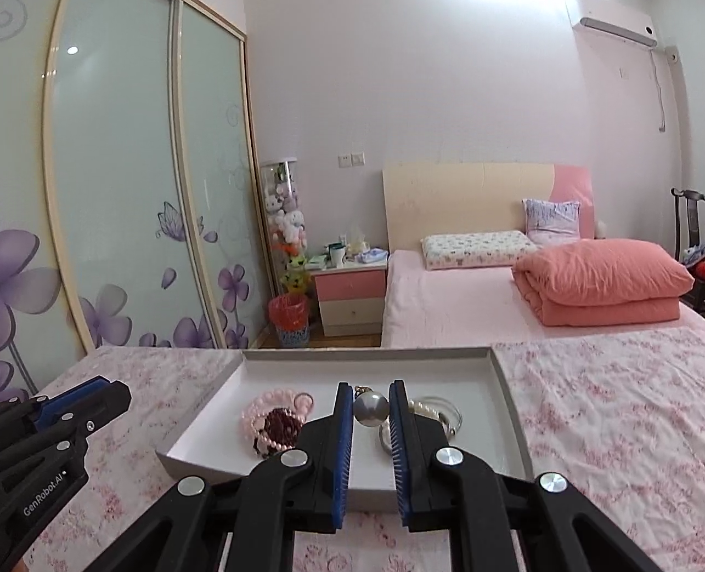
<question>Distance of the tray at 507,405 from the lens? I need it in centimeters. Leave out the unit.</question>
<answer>28.4</answer>
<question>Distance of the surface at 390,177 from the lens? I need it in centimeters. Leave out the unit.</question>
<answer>210.5</answer>
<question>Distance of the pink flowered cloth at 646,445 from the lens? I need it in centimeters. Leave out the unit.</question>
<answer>19.9</answer>
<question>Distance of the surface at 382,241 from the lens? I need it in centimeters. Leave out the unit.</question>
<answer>228.9</answer>
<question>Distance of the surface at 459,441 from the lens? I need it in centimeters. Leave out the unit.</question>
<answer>27.5</answer>
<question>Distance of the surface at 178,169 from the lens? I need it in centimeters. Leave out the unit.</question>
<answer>143.4</answer>
